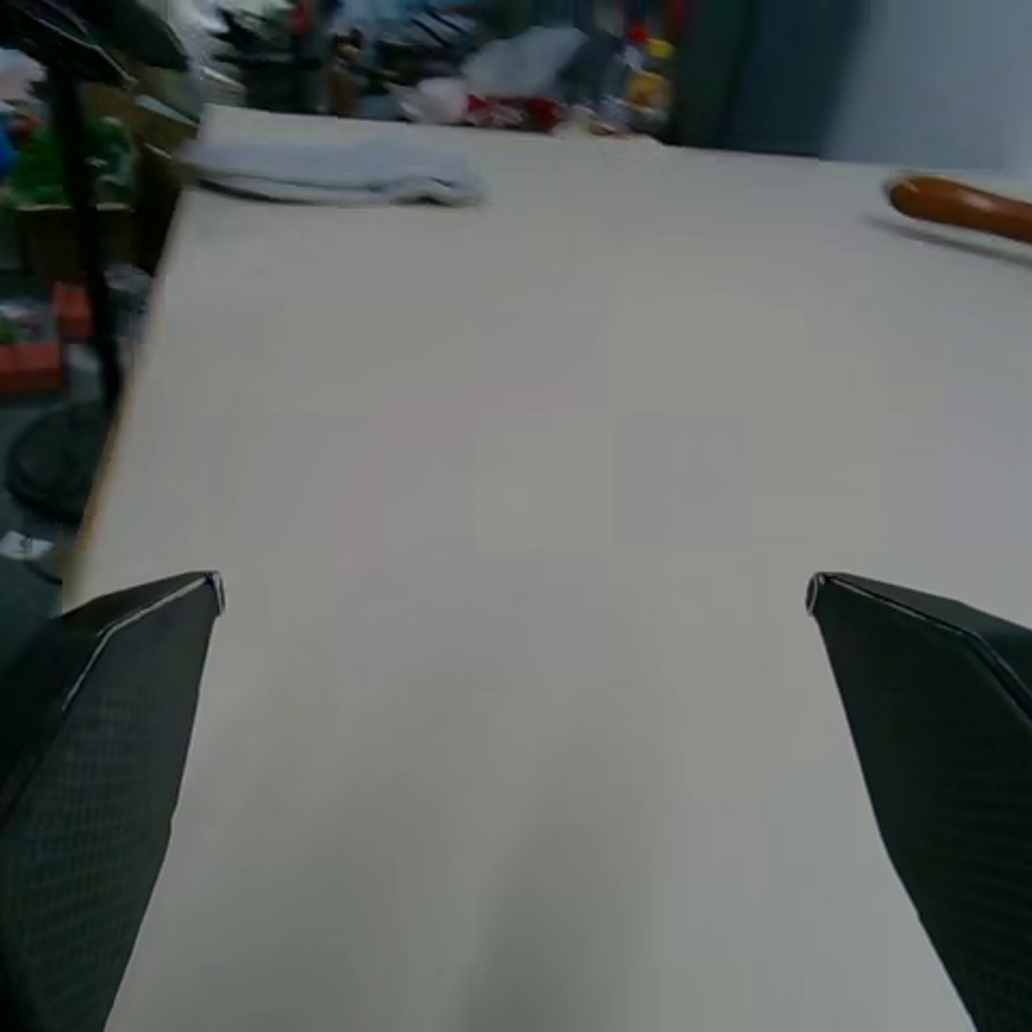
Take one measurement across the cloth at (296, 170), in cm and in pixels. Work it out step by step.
Real size ≈ 18.8 cm
Endpoints: (196, 170), (474, 170)
Size in pixels = 474 - 196 = 278 px
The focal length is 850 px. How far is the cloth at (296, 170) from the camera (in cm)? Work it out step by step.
Depth = focal length · real size / size in pixels = 850 · 18.8 / 278 = 57.5 cm
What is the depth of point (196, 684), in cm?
9.8
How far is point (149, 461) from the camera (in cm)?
29.1
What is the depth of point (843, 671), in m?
0.099
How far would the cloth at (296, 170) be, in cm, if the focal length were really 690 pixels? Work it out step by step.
Depth = focal length · real size / size in pixels = 690 · 18.8 / 278 = 46.7 cm
